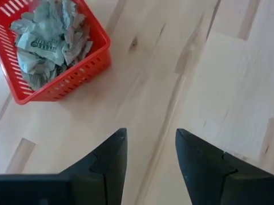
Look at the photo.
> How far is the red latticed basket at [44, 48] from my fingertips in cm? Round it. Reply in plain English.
The fingertips are 18 centimeters from the red latticed basket at [44, 48].
